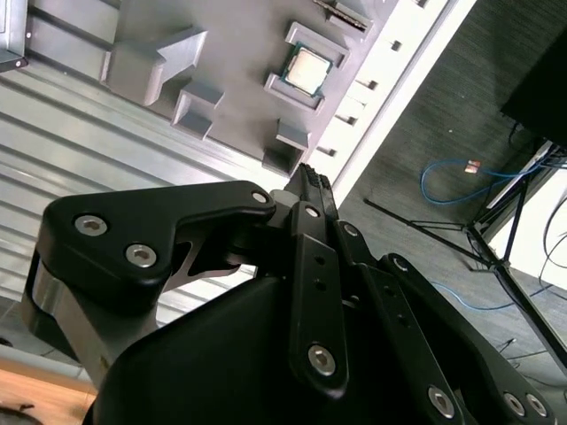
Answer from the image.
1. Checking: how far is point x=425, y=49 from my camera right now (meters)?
0.324 meters
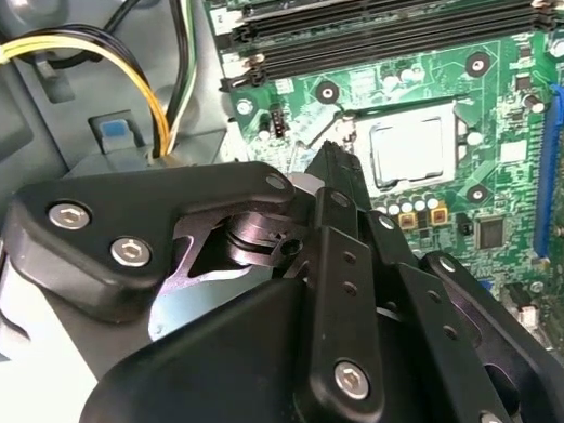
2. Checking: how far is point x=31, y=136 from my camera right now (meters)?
0.236 meters
